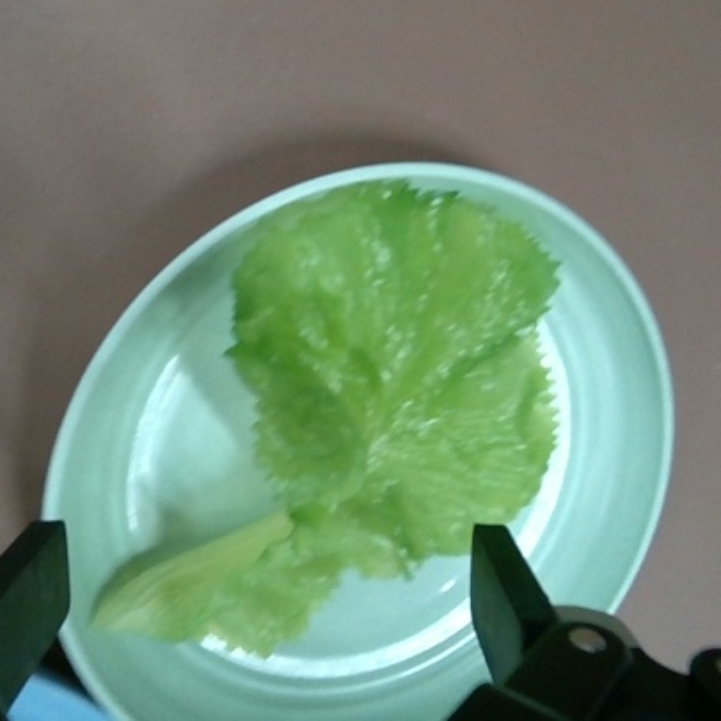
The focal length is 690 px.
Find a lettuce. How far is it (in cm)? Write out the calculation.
Position in the image: (391, 299)
Endpoints: (273, 651), (463, 199)
Size in pixels = √((463 - 273)² + (651 - 199)²) = 490 px
Real size ≈ 15.2 cm
Distance from the camera = focal length × real size / size in pixels = 690 × 15.2 / 490 = 21.4 cm
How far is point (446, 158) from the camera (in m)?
0.211
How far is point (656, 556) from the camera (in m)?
0.273
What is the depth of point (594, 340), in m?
0.221
